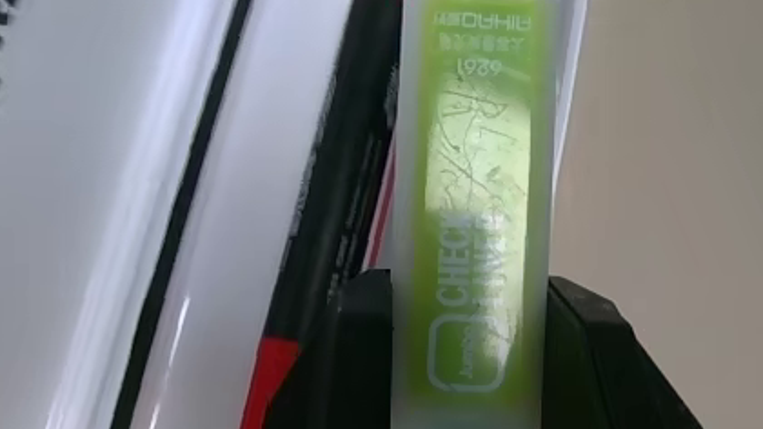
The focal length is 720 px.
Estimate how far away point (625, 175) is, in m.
0.18
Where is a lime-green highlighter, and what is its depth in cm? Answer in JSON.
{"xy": [476, 95], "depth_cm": 11.2}
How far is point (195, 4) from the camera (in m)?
0.18
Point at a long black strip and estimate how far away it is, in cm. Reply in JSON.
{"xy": [153, 304], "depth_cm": 17.0}
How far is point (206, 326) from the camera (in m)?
0.17
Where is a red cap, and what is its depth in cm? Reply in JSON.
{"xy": [275, 351], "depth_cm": 15.7}
